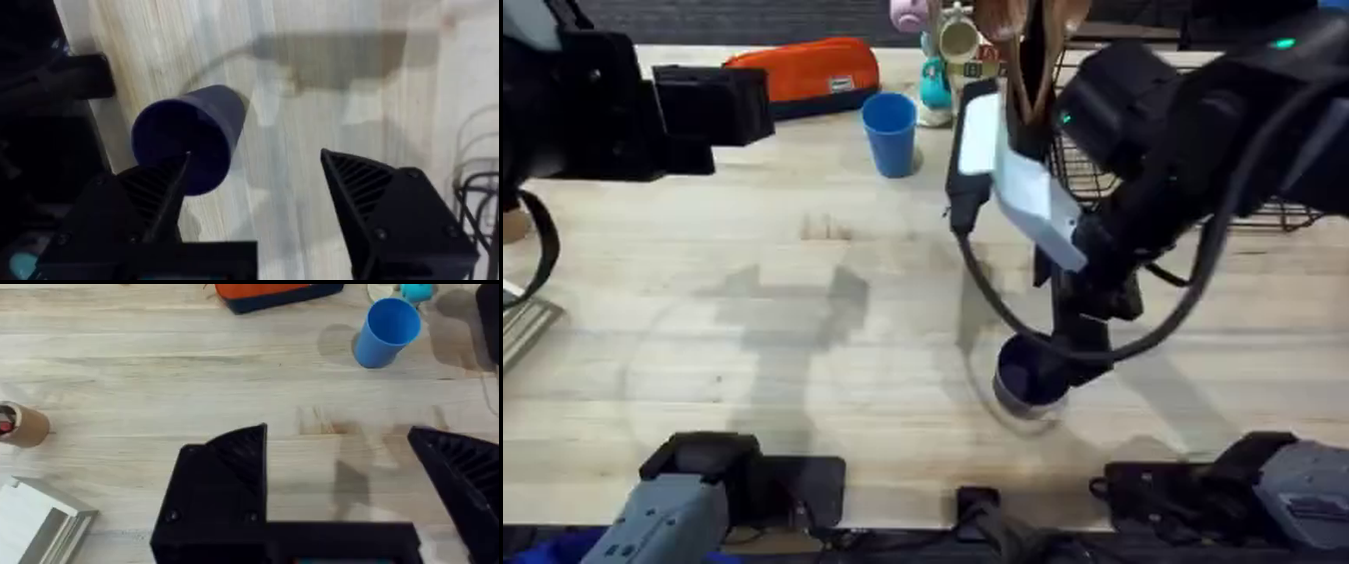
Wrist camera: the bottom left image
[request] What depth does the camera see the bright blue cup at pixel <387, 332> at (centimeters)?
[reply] About 50.6 centimeters.
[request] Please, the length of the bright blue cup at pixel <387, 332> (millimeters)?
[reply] About 113 millimeters.
